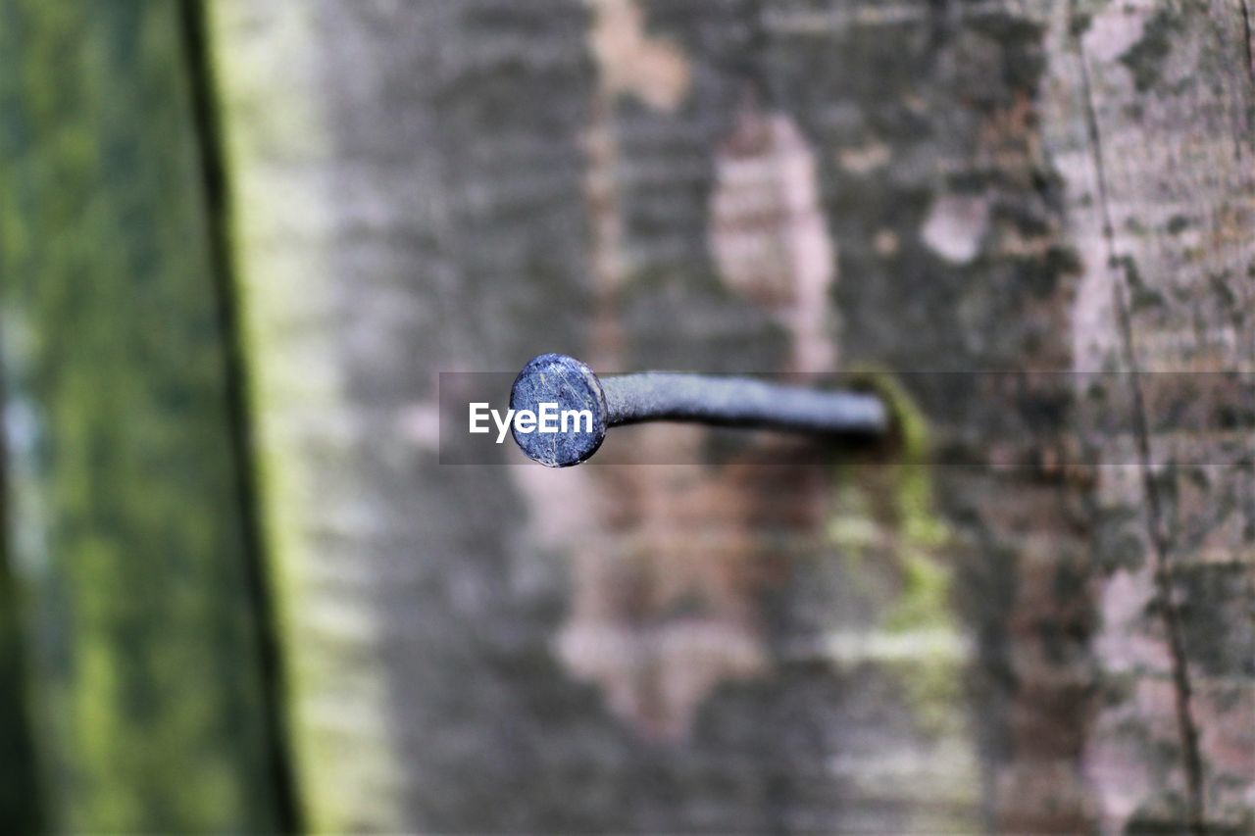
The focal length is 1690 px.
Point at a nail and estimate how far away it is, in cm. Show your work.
Pixel: (676, 407)
Edges: (510, 403), (886, 411)
Size in pixels = √((886 - 510)² + (411 - 403)²) = 376 px
Real size ≈ 3.2 cm
Depth = focal length × real size / size in pixels = 1690 × 3.2 / 376 = 14.4 cm
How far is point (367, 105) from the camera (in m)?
0.188
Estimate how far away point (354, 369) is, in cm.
19.3
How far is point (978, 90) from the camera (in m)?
0.164
